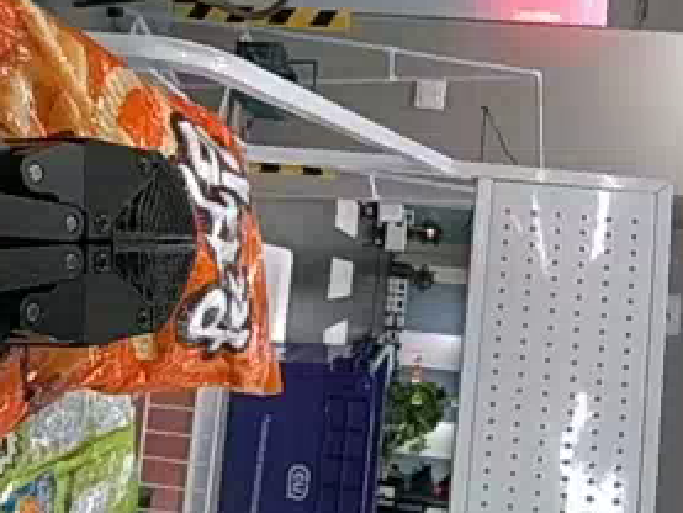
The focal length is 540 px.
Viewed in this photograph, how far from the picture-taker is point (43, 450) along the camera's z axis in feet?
1.270

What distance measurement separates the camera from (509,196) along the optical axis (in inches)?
20.92

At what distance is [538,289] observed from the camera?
1.715 ft

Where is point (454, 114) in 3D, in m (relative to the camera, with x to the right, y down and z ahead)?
(0.466, -0.582, 2.147)

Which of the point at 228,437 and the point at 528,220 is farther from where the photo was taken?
the point at 228,437

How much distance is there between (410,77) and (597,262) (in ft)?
5.933

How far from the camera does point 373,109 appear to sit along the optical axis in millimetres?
2202

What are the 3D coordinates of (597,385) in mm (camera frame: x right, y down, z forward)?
(252, 127, 511)

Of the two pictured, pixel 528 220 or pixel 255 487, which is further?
pixel 255 487

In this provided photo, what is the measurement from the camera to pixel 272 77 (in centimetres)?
35.8

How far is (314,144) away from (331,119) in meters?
1.925

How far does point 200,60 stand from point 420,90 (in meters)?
1.967

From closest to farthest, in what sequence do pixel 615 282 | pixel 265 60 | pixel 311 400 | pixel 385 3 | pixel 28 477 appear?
pixel 28 477 → pixel 615 282 → pixel 311 400 → pixel 265 60 → pixel 385 3

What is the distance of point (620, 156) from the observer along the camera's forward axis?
2.028 meters

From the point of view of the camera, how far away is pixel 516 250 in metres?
0.528

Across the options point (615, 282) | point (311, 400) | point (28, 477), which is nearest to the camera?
point (28, 477)

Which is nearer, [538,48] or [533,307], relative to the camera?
[533,307]

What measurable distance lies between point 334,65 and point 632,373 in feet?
6.436

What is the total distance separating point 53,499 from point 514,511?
40.0 centimetres

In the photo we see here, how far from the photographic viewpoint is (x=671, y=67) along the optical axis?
6.598ft

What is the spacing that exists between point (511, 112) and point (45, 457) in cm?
207.0

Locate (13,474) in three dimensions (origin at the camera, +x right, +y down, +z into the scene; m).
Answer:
(-0.212, 0.141, 0.362)

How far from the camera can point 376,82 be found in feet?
7.181
